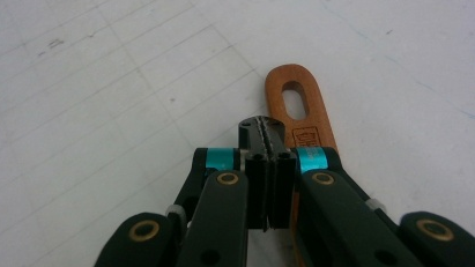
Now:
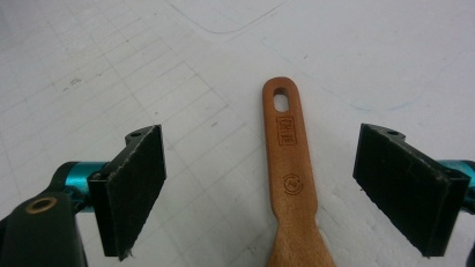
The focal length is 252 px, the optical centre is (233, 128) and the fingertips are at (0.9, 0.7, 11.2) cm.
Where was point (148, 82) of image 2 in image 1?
[161, 53]
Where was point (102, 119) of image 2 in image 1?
[93, 103]
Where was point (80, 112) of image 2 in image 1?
[62, 90]
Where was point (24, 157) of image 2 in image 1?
out of view
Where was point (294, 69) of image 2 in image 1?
[373, 50]
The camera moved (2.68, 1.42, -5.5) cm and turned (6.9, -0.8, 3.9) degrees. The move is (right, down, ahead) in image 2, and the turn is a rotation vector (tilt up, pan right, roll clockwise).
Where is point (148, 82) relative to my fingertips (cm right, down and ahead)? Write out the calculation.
Match in image 1: (161, 53)
Lens distortion: small
Without the rotation = (161, 53) rotated by (-6.9, 0.8, -3.9) degrees = (163, 90)
Parallax in x = 163 − 148 = 15 px
Pixels from centre = 163 − 233 = -70 px
Depth = (focal length × move right − pixels from centre × move ahead) ÷ parallax = (252 × 2.68 − (-70) × (-5.5)) ÷ 15 = (675.36 − 385) ÷ 15 = 290.36 ÷ 15 = 19.4 cm
Right of the camera = (x − centre x) × depth ÷ focal length = (148 − 233) × 19.4 ÷ 252 = -6.5 cm
Down from the camera = (y − centre y) × depth ÷ focal length = (82 − 128) × 19.4 ÷ 252 = -3.5 cm
Offset = (right, down, depth) − fingertips = (-6.5, -3.5, 19.4) − (0.9, 0.7, 11.2) = (-7.4, -4.2, 8.2) cm
Would the fingertips close on that exact spot? no
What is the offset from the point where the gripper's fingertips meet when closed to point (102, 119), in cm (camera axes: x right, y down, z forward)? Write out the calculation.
Match in image 1: (93, 103)
Lens distortion: small
Without the rotation = (93, 103) rotated by (-6.9, 0.8, -3.9) degrees = (98, 143)
Parallax in y = 143 − 119 = 24 px
Pixels from centre = 143 − 128 = 15 px
Depth = (focal length × move down − pixels from centre × move ahead) ÷ parallax = (252 × 1.42 − 15 × (-5.5)) ÷ 24 = (357.84 − (-82.5)) ÷ 24 = 440.34 ÷ 24 = 18.3 cm
Right of the camera = (x − centre x) × depth ÷ focal length = (102 − 233) × 18.3 ÷ 252 = -9.5 cm
Down from the camera = (y − centre y) × depth ÷ focal length = (119 − 128) × 18.3 ÷ 252 = -0.7 cm
Offset = (right, down, depth) − fingertips = (-9.5, -0.7, 18.3) − (0.9, 0.7, 11.2) = (-10.4, -1.4, 7.1) cm
Would the fingertips close on that exact spot? no
